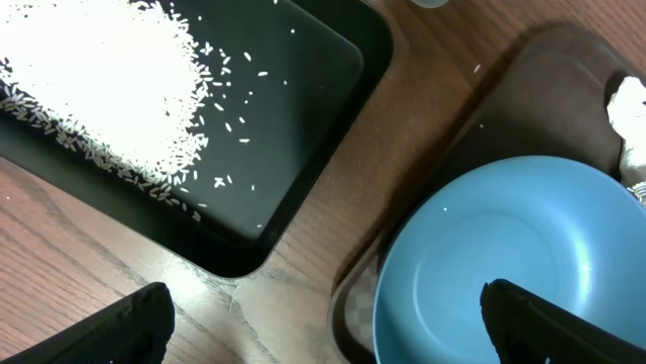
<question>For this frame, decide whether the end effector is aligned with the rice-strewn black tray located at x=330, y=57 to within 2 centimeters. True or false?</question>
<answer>False</answer>
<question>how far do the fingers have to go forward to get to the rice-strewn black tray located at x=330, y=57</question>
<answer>173 millimeters</answer>
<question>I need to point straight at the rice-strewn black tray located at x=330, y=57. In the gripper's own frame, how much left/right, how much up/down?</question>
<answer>4 millimeters right; 50 millimeters up</answer>
